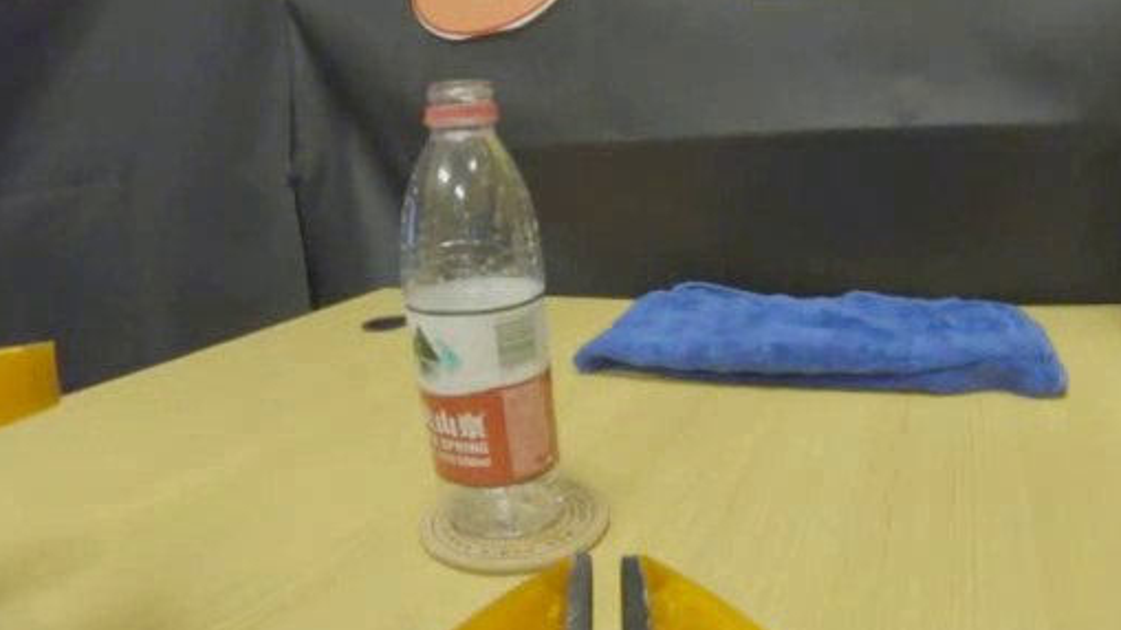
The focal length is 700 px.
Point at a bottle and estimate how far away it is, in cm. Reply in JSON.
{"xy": [470, 243], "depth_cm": 27.3}
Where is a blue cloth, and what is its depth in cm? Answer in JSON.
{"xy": [822, 342], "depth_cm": 48.3}
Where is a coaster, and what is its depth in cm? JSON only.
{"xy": [498, 556], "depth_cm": 28.5}
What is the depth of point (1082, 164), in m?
0.499
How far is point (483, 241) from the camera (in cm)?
27.4
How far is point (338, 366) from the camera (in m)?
0.600
